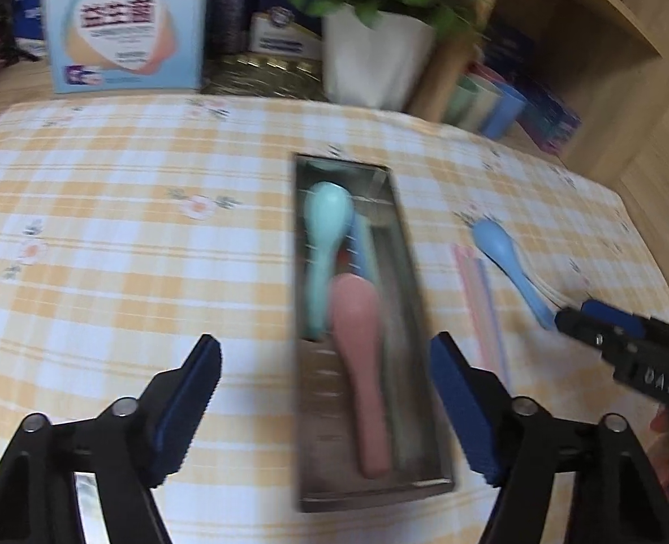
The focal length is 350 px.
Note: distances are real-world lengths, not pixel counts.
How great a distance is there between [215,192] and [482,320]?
27.8 cm

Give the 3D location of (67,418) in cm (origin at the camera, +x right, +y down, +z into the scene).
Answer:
(-17.6, 10.3, 16.7)

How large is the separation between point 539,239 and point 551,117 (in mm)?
410

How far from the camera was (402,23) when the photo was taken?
334mm

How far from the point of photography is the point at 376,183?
13.11 inches

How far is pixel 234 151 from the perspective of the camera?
353 millimetres

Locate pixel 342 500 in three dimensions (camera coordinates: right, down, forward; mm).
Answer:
(5, 121, 155)

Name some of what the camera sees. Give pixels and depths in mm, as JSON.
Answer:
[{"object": "metal tray", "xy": [430, 441], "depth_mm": 211}, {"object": "pink spoon", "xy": [359, 367], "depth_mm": 231}, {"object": "mint spoon", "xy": [327, 231], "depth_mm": 298}]

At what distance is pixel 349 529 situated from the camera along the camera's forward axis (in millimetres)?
178

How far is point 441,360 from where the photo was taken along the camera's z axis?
0.105 metres

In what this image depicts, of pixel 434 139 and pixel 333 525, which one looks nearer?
pixel 333 525

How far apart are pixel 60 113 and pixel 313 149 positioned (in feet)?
1.185

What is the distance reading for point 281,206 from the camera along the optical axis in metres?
0.321

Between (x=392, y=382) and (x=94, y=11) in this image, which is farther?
(x=94, y=11)

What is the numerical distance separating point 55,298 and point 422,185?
1.295 feet

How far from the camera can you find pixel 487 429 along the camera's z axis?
72mm

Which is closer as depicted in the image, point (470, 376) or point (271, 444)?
point (470, 376)

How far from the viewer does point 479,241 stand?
35.3 centimetres
